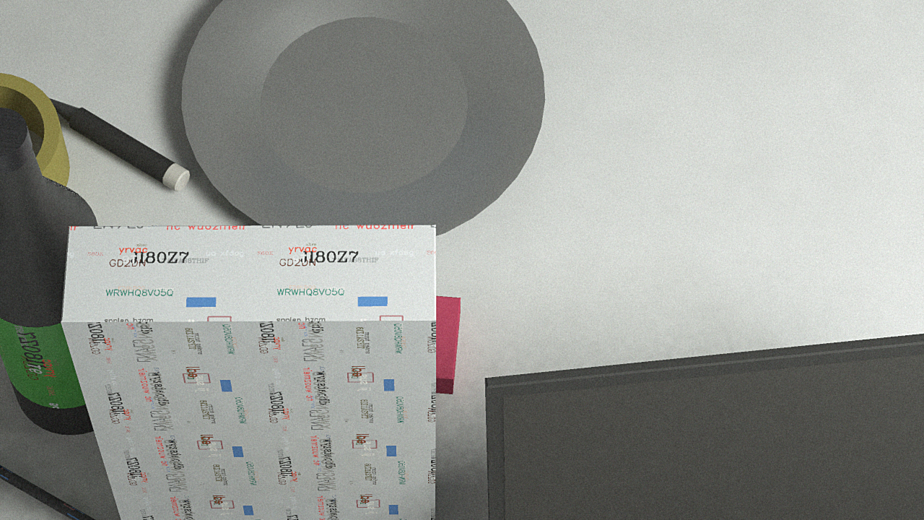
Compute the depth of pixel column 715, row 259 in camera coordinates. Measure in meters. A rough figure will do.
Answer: 1.5 m.
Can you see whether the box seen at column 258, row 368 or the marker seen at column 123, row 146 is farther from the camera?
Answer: The marker.
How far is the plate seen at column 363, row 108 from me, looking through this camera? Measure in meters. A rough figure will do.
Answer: 1.6 m.
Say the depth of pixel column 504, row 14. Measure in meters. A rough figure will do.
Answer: 1.6 m.
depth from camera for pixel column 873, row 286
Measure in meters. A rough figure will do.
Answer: 1.5 m.
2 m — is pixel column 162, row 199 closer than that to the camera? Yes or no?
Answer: Yes.
